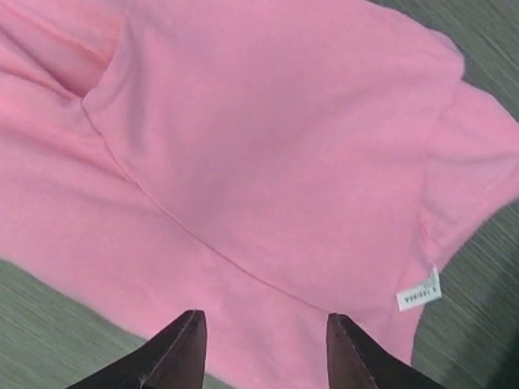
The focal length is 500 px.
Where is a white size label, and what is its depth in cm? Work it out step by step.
Location: (428, 291)
Edge pixels: (397, 297), (439, 282)
Size in pixels = sqrt((439 - 397)^2 + (297 - 282)^2) = 45 px
Actual size: about 3.0 cm
Depth = focal length * actual size / size in pixels = 500 * 3.0 / 45 = 33.3 cm
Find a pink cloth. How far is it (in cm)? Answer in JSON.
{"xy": [233, 139], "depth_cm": 28.1}
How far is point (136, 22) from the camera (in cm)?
26.2
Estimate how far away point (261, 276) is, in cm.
29.4
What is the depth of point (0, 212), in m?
0.26
